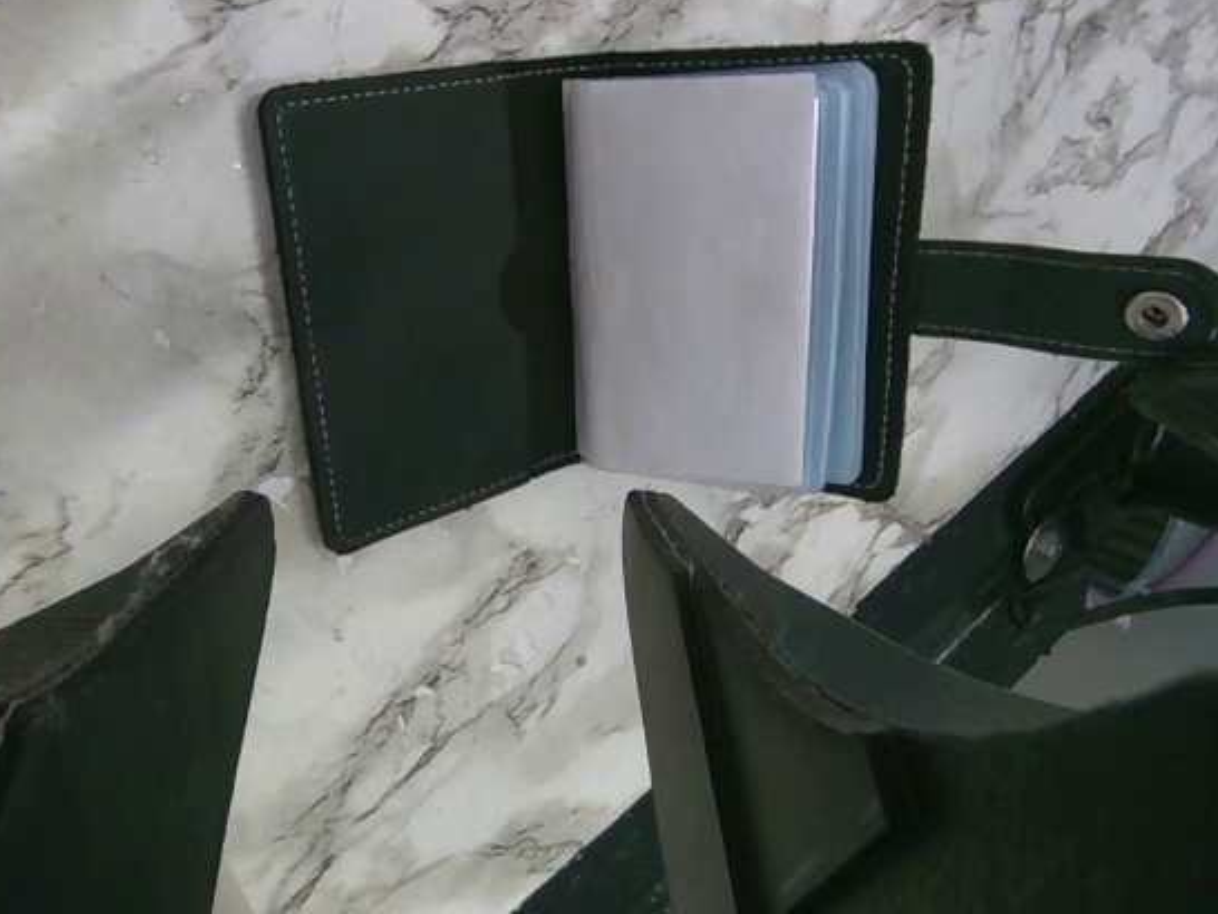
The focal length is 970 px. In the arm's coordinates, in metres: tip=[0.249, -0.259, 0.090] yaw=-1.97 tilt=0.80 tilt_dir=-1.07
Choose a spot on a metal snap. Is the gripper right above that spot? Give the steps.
Metal snap: at (1156, 313)
Spot straight below the gripper: (273, 397)
Gap right in the image ~ 0.128 m
Gap up in the image ~ 0.024 m
Image right, in the arm's axes = (cos(yaw), sin(yaw)) = (cos(-1.97), sin(-1.97)) = (-0.389, -0.921)
Image up, in the arm's axes = (-sin(yaw), cos(yaw)) = (0.921, -0.389)
Move = gap right * image right + gap up * image up = 0.128 * (-0.389, -0.921) + 0.024 * (0.921, -0.389) = (-0.028, -0.127) m
Target = tip + move = (0.249, -0.259) + (-0.028, -0.127) = (0.221, -0.386) m
Length of the move = sqrt((-0.028)**2 + (-0.127)**2) = 0.130 m
Lined up (within 0.02 m)? 0.130 >= 0.02, so no
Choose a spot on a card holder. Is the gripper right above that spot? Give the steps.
Card holder: at (416, 157)
Spot straight below the gripper: (273, 397)
Gap right in the image ~ 0.032 m
Gap up in the image ~ 0.050 m
Image right, in the arm's axes = (cos(yaw), sin(yaw)) = (cos(-1.97), sin(-1.97)) = (-0.389, -0.921)
Image up, in the arm's axes = (-sin(yaw), cos(yaw)) = (0.921, -0.389)
Move = gap right * image right + gap up * image up = 0.032 * (-0.389, -0.921) + 0.050 * (0.921, -0.389) = (0.034, -0.049) m
Target = tip + move = (0.249, -0.259) + (0.034, -0.049) = (0.283, -0.308) m
Length of the move = sqrt(0.034**2 + (-0.049)**2) = 0.060 m
Lined up (within 0.02 m)? 0.060 >= 0.02, so no
